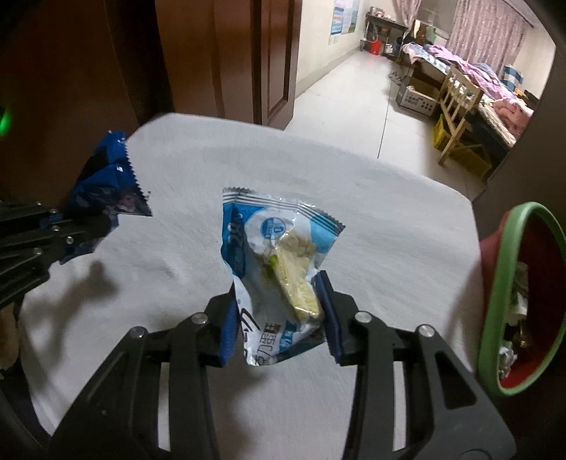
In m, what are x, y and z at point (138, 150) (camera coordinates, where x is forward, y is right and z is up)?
(0.256, -0.207, 0.106)

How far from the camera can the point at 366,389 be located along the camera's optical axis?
44 mm

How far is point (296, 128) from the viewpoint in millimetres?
1020

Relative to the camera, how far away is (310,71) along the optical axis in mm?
1232

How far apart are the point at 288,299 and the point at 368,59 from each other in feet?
10.43

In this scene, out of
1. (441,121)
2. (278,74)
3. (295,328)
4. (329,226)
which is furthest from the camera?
(441,121)

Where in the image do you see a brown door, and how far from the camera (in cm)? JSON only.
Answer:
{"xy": [273, 61], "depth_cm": 58.4}

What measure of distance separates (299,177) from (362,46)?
11.808 feet

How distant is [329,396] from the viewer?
121mm

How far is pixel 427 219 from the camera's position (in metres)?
0.21

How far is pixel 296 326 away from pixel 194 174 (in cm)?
20.0

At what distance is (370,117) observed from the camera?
3.770 feet

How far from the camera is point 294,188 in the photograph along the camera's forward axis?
0.728 ft

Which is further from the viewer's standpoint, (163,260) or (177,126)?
(177,126)

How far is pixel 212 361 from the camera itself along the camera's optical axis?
0.07 m

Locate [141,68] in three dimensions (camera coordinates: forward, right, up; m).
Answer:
(0.229, -0.223, 0.248)

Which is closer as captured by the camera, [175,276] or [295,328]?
[295,328]

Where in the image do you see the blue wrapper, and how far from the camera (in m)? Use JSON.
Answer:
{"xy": [106, 184], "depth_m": 0.101}

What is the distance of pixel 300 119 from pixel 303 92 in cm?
38.4
